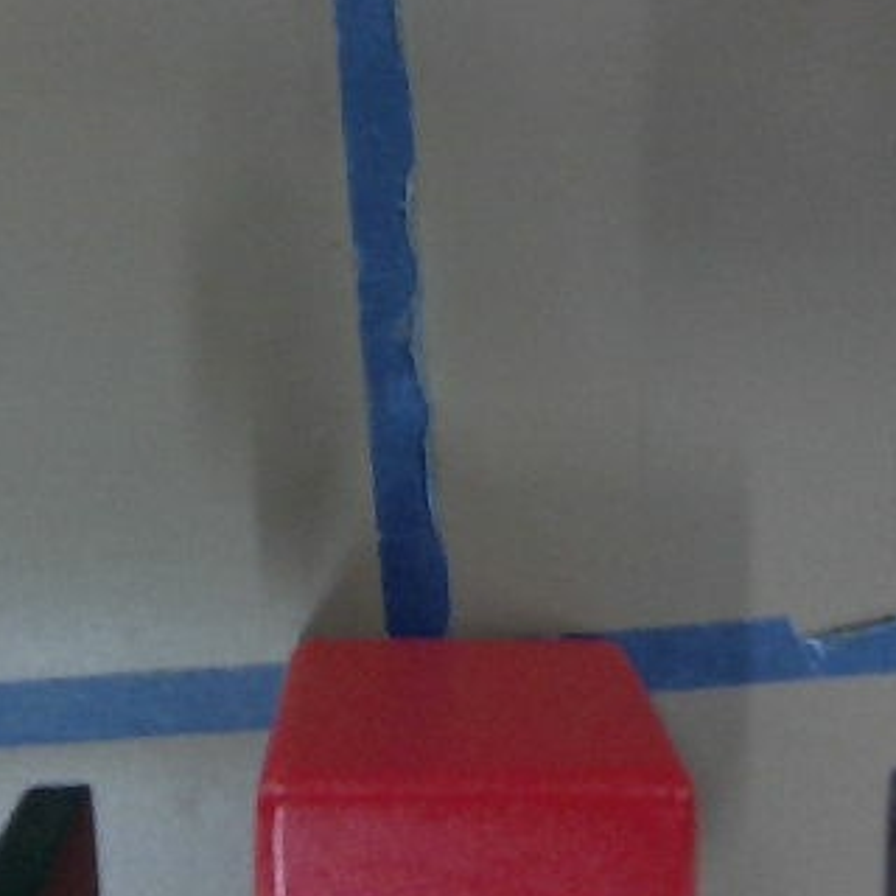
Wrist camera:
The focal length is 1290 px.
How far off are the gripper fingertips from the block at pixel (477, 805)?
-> 1.8 centimetres
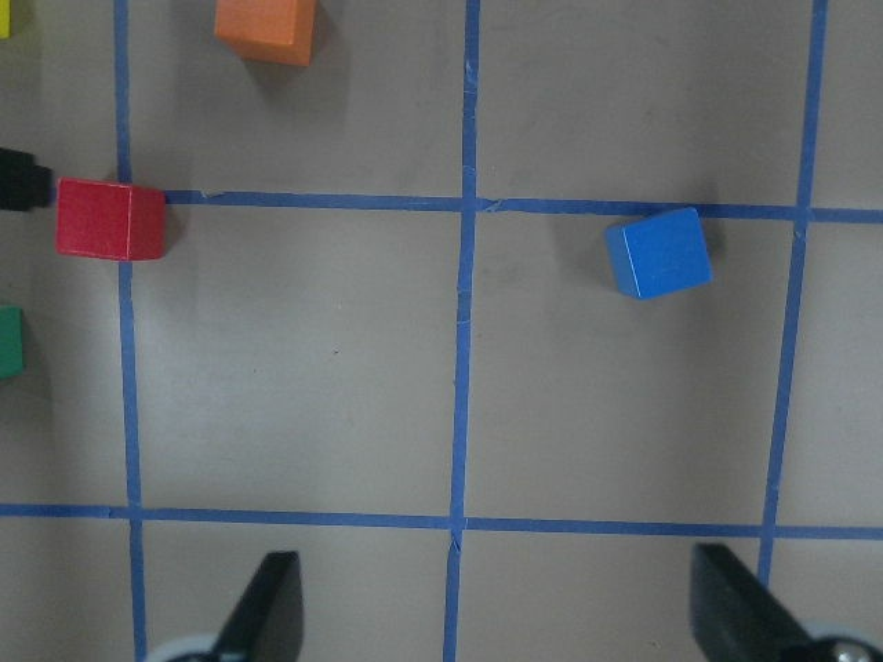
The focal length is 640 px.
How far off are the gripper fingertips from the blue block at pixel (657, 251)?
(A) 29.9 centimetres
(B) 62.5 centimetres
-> (A)
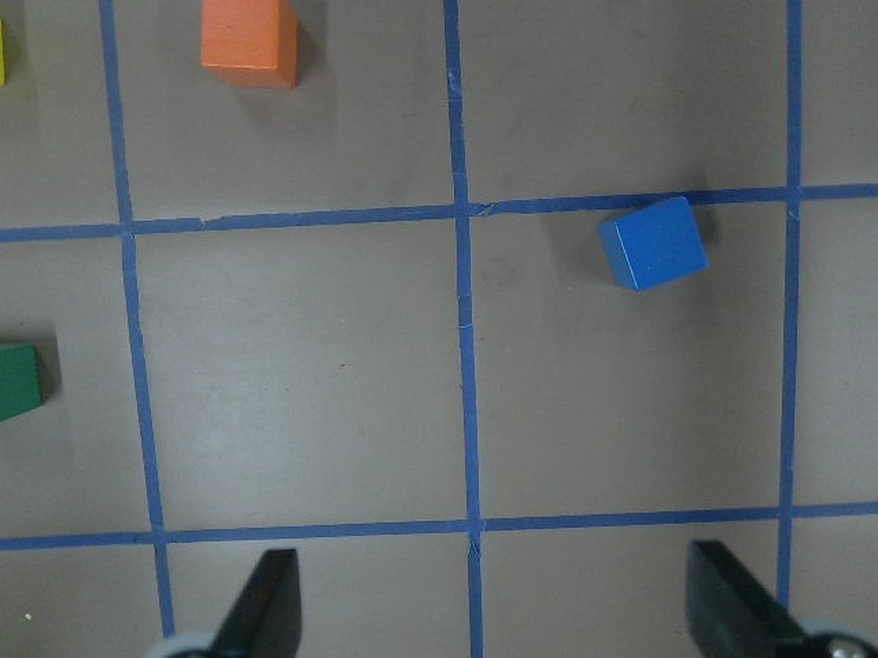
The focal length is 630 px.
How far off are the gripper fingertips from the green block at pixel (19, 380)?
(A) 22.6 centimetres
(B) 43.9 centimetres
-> (B)
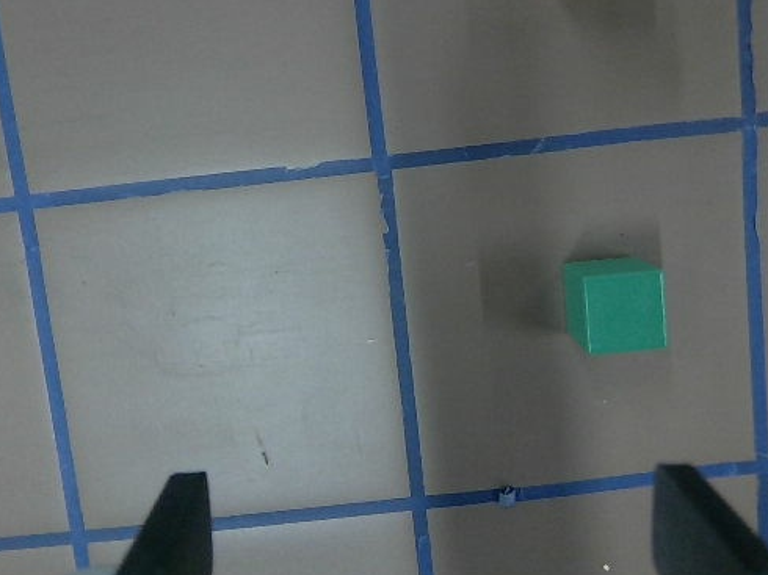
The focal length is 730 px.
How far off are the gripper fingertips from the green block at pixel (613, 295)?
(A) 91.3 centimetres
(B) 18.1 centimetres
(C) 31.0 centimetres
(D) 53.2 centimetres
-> (C)
